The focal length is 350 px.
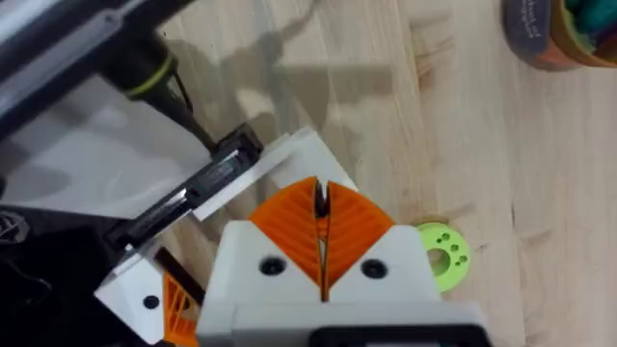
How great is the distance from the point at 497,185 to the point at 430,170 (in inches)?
3.38

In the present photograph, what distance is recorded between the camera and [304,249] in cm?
12.5

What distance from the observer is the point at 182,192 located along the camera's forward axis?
0.20m

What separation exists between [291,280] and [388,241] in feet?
0.13

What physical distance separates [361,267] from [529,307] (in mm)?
466

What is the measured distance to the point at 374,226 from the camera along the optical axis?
13.8cm

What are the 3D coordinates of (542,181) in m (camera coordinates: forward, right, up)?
(0.419, 0.273, -0.016)

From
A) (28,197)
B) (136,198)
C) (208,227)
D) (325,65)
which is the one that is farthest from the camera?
(208,227)

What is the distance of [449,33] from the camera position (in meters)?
0.37

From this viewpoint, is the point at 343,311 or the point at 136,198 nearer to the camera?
the point at 343,311

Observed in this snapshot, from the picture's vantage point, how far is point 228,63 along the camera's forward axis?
0.36 meters

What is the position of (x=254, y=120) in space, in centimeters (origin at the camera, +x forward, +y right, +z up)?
(38.2, -6.3, 5.2)

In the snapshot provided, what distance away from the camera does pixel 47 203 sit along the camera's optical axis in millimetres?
139

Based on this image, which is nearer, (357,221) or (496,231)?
(357,221)

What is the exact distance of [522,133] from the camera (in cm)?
40.3

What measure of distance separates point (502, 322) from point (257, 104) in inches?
16.70

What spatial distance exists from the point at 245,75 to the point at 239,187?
0.20 metres

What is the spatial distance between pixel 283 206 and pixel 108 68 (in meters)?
0.08

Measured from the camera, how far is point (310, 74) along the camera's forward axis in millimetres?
373

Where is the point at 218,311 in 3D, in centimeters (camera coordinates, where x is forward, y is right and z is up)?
(9.9, -2.7, -4.1)

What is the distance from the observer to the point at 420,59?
376mm

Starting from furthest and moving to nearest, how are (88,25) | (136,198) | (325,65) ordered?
1. (325,65)
2. (136,198)
3. (88,25)

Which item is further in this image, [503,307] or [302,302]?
[503,307]
